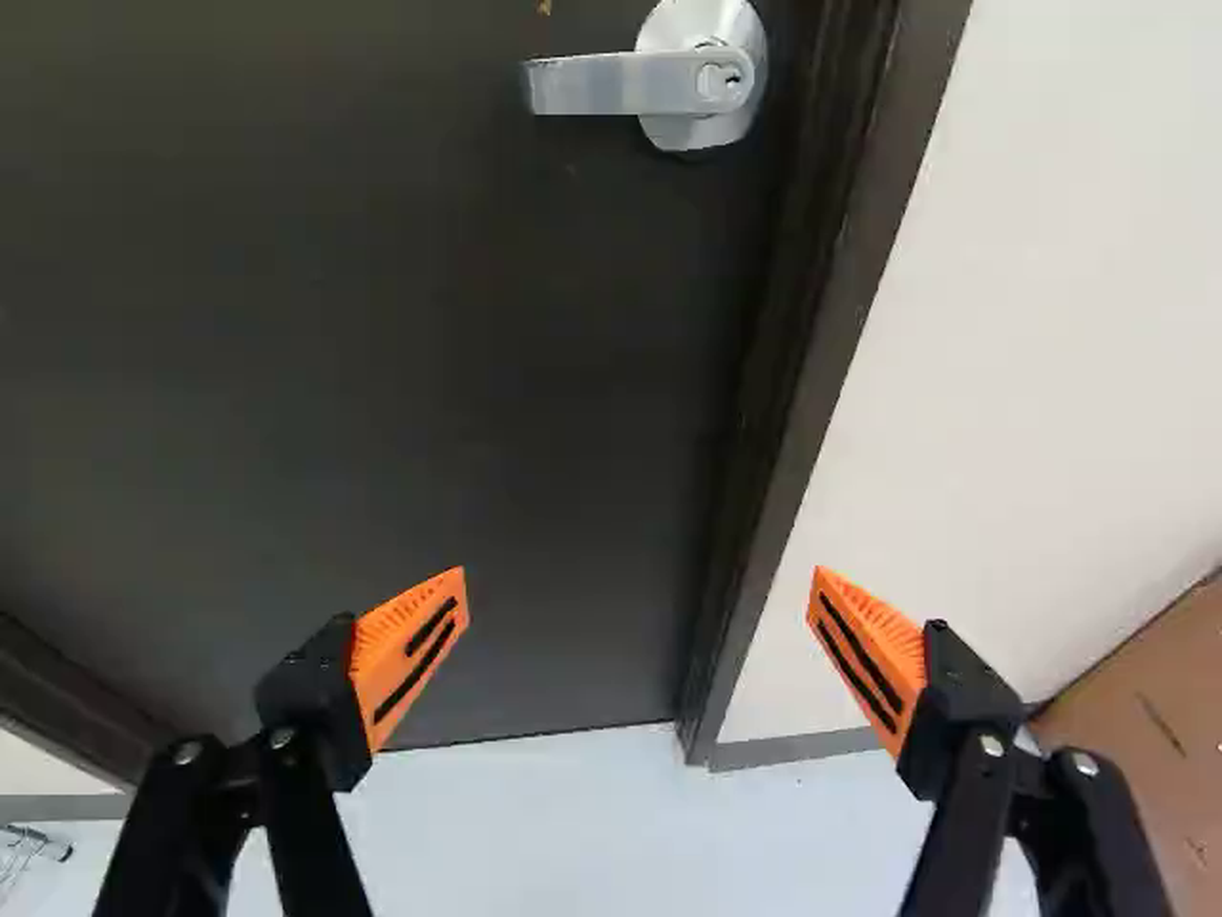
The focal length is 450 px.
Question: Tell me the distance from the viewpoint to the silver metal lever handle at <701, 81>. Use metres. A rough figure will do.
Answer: approx. 0.23 meters

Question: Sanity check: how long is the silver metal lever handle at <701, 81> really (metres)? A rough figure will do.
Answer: approx. 0.12 meters

